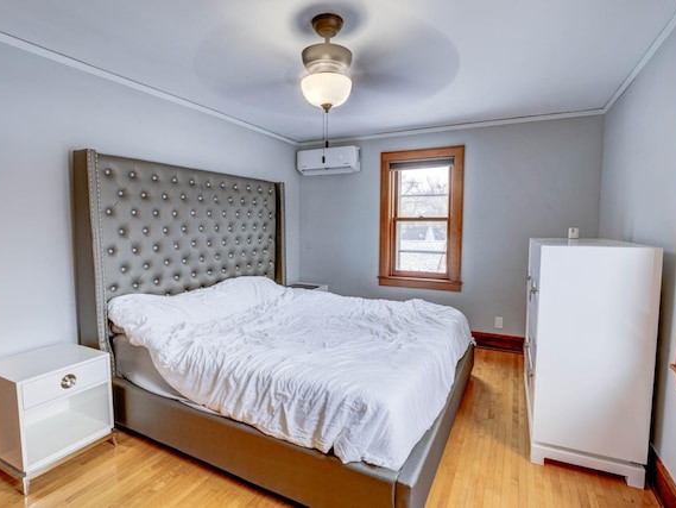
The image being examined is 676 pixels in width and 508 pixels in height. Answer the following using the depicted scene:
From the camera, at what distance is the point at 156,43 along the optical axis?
1955mm

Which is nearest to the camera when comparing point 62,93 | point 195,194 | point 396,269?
point 62,93

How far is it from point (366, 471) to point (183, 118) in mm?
2756

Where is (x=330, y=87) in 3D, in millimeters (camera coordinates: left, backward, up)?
(38, -1906, 872)

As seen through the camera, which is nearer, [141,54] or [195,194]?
[141,54]

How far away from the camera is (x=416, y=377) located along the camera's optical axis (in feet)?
5.49

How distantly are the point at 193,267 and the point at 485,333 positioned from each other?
9.23ft

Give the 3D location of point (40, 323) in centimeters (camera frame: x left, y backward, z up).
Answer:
(173, -208, -40)

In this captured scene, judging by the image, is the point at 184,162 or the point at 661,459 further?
the point at 184,162

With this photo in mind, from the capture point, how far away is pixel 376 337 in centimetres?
223

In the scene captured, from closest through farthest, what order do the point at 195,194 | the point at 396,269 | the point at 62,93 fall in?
the point at 62,93
the point at 195,194
the point at 396,269

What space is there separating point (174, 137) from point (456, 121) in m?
2.51

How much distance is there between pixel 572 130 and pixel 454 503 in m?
3.11

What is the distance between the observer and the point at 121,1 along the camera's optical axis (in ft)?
5.19

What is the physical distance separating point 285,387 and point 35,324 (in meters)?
1.58

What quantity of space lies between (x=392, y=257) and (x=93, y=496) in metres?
3.11

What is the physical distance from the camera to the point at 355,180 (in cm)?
407

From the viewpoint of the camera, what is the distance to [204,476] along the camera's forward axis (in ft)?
6.03

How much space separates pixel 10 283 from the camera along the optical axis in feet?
6.37

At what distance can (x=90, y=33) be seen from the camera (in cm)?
186

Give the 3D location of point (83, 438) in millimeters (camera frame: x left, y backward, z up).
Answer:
(1347, -1901, -975)

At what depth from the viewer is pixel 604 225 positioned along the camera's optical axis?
9.98 feet
